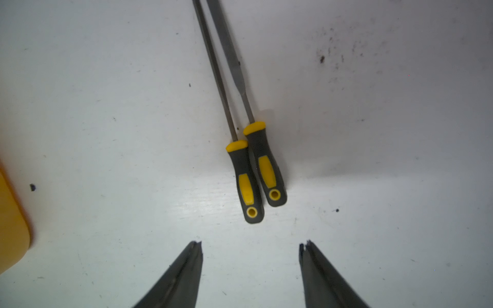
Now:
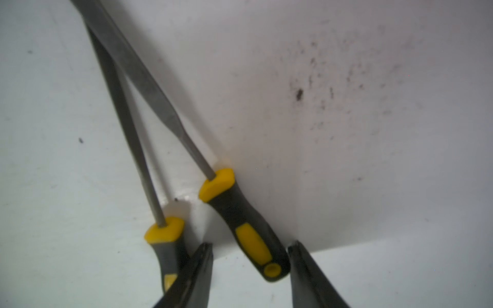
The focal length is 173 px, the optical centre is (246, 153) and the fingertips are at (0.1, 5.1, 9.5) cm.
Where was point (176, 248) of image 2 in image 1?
[245, 156]
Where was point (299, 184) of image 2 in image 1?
[318, 121]
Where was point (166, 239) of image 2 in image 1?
[240, 147]
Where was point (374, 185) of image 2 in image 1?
[372, 125]
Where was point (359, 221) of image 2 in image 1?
[361, 155]
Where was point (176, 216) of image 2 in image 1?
[239, 139]
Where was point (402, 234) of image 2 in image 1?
[394, 170]
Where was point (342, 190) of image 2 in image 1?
[348, 128]
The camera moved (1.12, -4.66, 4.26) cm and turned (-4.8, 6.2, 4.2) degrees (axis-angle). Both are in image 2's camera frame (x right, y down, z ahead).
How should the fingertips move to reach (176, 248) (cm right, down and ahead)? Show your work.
Match in image 1: (245, 156)
Lens distortion: small
With the camera's turn undone = (245, 156) rotated by (4.8, -6.2, -4.2) degrees = (226, 142)
Disparity in y = 142 - 248 = -106 px
Pixels from centre = 142 - 153 = -11 px
Depth = (focal length × move down - pixels from centre × move ahead) / disparity = (173 × (-4.66) - (-11) × 4.26) / (-106) = (-806.18 - (-46.86)) / (-106) = -759.32 / (-106) = 7.2 cm
Right of the camera ≈ -2.9 cm
Down from the camera ≈ 3.7 cm
Offset = (right, down, depth) - fingertips = (-2.9, 3.7, 7.2) - (0.1, 5.1, 9.5) = (-3.0, -1.4, -2.3) cm
Between the fingers? no
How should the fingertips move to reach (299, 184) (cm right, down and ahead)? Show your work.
Match in image 1: (318, 121)
Lens distortion: small
With the camera's turn undone = (318, 121) rotated by (4.8, -6.2, -4.2) degrees = (295, 103)
Disparity in y = 103 - 184 = -81 px
Pixels from centre = 103 - 153 = -50 px
Depth = (focal length × move down - pixels from centre × move ahead) / disparity = (173 × (-4.66) - (-50) × 4.26) / (-81) = (-806.18 - (-213)) / (-81) = -593.18 / (-81) = 7.3 cm
Right of the camera = (x - centre x) × depth / focal length = (299 - 246) × 7.3 / 173 = 2.2 cm
Down from the camera = (y - centre y) × depth / focal length = (184 - 153) × 7.3 / 173 = 1.3 cm
Offset = (right, down, depth) - fingertips = (2.2, 1.3, 7.3) - (0.1, 5.1, 9.5) = (2.1, -3.8, -2.2) cm
Between the fingers? no
